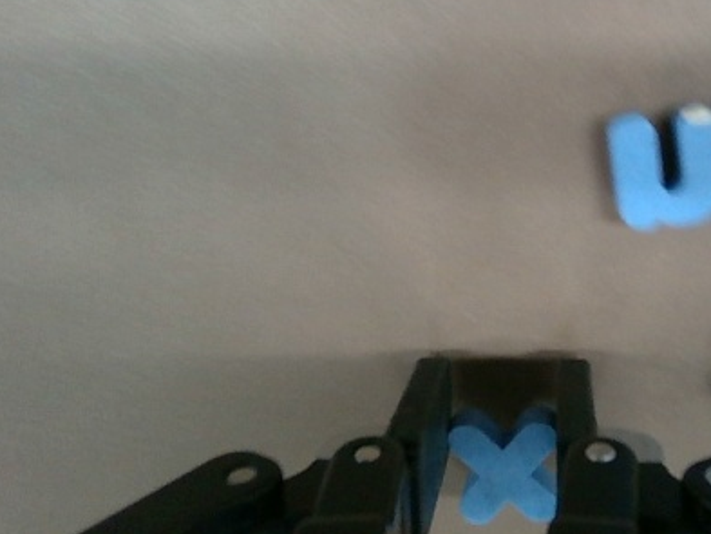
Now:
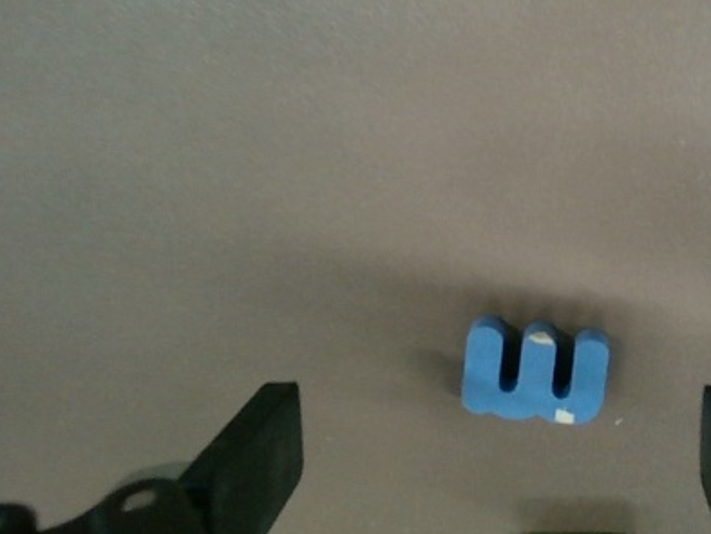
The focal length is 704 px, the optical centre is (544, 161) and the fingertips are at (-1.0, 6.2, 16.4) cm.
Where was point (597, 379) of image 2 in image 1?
out of view
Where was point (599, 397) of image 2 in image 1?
out of view
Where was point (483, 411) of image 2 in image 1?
[652, 225]
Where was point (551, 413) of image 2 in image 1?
out of view
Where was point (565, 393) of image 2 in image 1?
out of view
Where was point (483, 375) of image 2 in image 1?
[642, 181]
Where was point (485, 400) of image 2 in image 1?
[651, 211]
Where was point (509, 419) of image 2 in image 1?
[684, 226]
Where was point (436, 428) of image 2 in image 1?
[601, 262]
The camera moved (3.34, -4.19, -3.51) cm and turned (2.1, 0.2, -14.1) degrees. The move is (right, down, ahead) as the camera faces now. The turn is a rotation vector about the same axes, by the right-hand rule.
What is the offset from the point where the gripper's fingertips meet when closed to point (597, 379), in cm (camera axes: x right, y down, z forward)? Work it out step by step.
Same point in image 1: out of view, so can't triangulate
Depth by eye ≈ 17.8 cm
Right of the camera = (x − centre x) × depth / focal length = (597 − 544) × 17.8 / 704 = 1.3 cm
Down from the camera = (y − centre y) × depth / focal length = (379 − 161) × 17.8 / 704 = 5.5 cm
Offset = (right, down, depth) − fingertips = (1.3, 5.5, 17.8) − (-1.0, 6.2, 16.4) = (2.3, -0.7, 1.4) cm
Between the fingers? maybe
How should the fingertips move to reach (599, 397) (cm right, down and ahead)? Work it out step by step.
Same point in image 1: out of view, so can't triangulate
Depth by eye ≈ 17.9 cm
Right of the camera = (x − centre x) × depth / focal length = (599 − 544) × 17.9 / 704 = 1.4 cm
Down from the camera = (y − centre y) × depth / focal length = (397 − 161) × 17.9 / 704 = 6.0 cm
Offset = (right, down, depth) − fingertips = (1.4, 6.0, 17.9) − (-1.0, 6.2, 16.4) = (2.4, -0.2, 1.5) cm
Between the fingers? maybe
